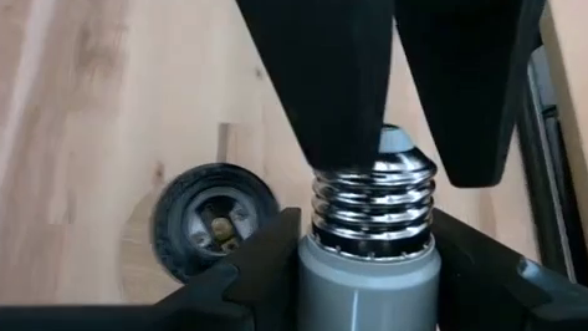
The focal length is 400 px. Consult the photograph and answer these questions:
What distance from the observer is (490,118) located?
9.3 cm

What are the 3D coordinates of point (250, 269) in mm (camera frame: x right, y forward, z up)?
(-7, 70, -18)

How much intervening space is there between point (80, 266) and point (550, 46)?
596mm

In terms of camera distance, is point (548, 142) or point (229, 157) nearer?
point (229, 157)

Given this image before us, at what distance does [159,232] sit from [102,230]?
207 mm

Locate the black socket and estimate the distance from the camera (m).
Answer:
(216,222), 0.180 m

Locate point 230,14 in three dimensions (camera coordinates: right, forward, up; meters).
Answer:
(-0.066, 0.422, 0.159)

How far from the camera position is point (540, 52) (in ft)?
1.666

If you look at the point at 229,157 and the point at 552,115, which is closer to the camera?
the point at 229,157

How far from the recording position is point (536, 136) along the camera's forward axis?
452 mm

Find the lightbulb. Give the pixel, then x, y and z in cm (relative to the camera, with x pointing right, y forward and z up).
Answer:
(369, 250), at (1.5, 7.7, -1.6)

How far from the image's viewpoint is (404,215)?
7.7 centimetres

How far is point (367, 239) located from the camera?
0.077m

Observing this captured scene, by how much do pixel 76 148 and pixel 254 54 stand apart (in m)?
0.187

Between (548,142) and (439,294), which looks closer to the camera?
(439,294)

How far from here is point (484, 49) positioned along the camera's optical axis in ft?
0.320

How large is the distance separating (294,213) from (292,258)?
0.057ft

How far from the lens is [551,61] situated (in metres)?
0.507

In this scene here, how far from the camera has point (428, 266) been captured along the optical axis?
7.9 cm
